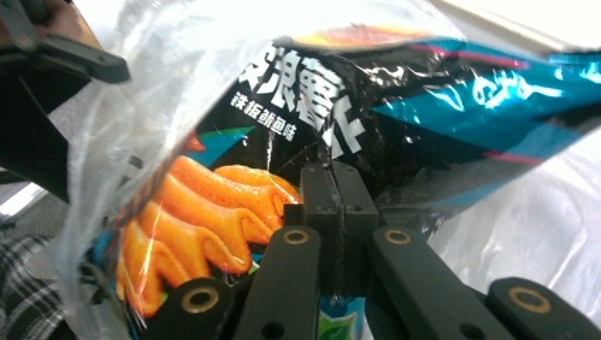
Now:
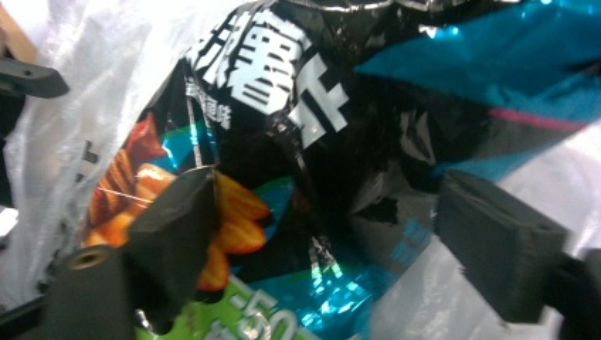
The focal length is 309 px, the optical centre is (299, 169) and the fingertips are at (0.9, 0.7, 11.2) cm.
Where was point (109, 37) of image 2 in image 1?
[166, 57]
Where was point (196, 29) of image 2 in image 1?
[240, 60]
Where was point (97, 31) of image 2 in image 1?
[157, 48]
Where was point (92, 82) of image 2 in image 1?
[145, 93]
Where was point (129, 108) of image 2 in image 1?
[179, 121]
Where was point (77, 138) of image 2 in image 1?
[126, 141]
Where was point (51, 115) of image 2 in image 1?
[109, 119]
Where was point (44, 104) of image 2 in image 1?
[104, 107]
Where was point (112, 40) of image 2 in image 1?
[167, 60]
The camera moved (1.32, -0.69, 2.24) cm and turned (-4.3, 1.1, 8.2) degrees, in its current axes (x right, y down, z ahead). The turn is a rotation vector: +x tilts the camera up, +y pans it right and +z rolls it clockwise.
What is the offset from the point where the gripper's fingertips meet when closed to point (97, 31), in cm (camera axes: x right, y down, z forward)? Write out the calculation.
Same point in image 1: (157, 48)
Lens distortion: small
With the camera's turn undone = (157, 48) rotated by (4.3, -1.1, -8.2) degrees = (127, 42)
Parallax in x = 127 - 97 = 30 px
Pixels from centre = 127 - 299 = -172 px
Depth = (focal length × move right - pixels from centre × move ahead) / parallax = (309 × 1.32 - (-172) × 2.24) / 30 = (407.88 - (-385.28)) / 30 = 793.16 / 30 = 26.4 cm
Right of the camera ≈ -17.5 cm
Down from the camera ≈ -11.9 cm
Offset = (right, down, depth) - fingertips = (-17.5, -11.9, 26.4) - (0.9, 0.7, 11.2) = (-18.4, -12.6, 15.2) cm
If I closed now, would that point be between the fingertips? no
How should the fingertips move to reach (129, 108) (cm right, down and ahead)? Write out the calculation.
Same point in image 1: (179, 121)
Lens distortion: small
With the camera's turn undone = (179, 121) rotated by (4.3, -1.1, -8.2) degrees = (163, 115)
Parallax in x = 163 - 129 = 34 px
Pixels from centre = 163 - 299 = -136 px
Depth = (focal length × move right - pixels from centre × move ahead) / parallax = (309 × 1.32 - (-136) × 2.24) / 34 = (407.88 - (-304.64)) / 34 = 712.52 / 34 = 21.0 cm
Right of the camera ≈ -11.7 cm
Down from the camera ≈ -4.2 cm
Offset = (right, down, depth) - fingertips = (-11.7, -4.2, 21.0) - (0.9, 0.7, 11.2) = (-12.6, -4.9, 9.8) cm
If I closed now, would that point be between the fingertips? no
